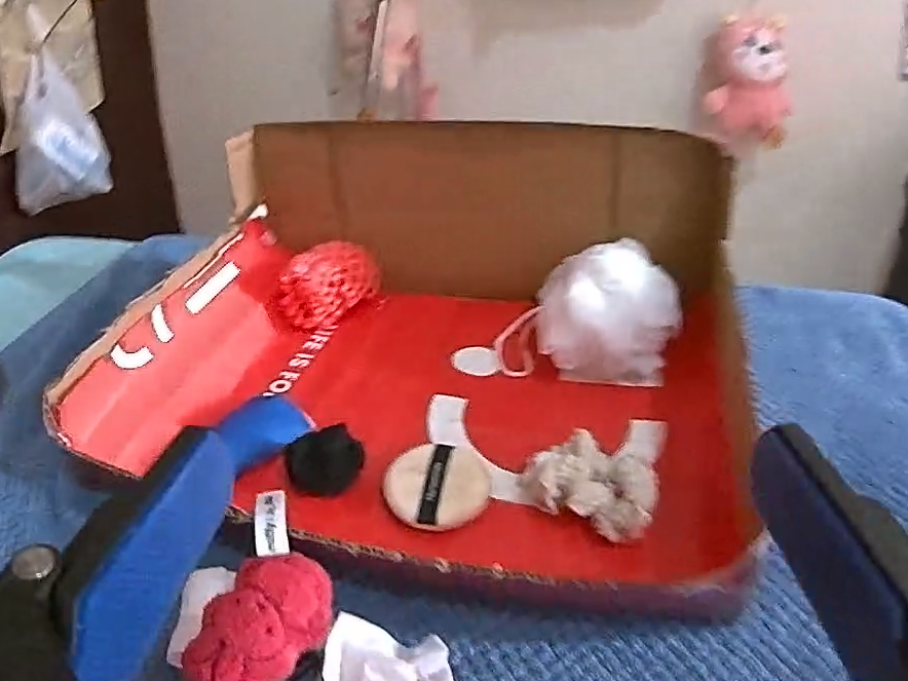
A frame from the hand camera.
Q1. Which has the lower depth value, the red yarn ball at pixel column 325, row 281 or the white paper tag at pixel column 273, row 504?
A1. the white paper tag

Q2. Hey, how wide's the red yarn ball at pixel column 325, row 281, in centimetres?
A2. ~5.6 centimetres

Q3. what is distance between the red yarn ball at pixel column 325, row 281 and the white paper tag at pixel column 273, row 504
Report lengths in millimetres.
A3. ~213 millimetres

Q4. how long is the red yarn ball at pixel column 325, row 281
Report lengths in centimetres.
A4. ~7.8 centimetres

